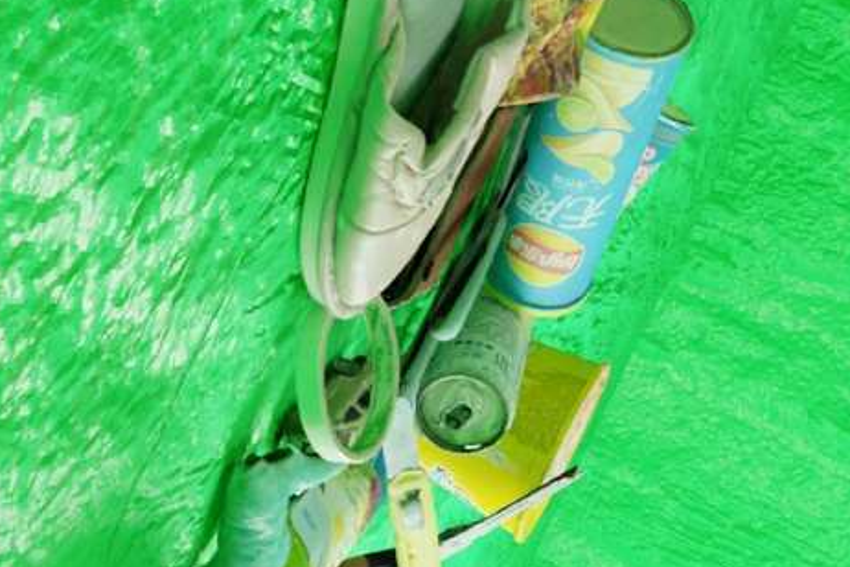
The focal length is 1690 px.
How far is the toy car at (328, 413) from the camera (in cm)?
86.4
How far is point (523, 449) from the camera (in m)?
1.097
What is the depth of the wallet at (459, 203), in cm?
87.6
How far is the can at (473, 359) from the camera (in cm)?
101.8
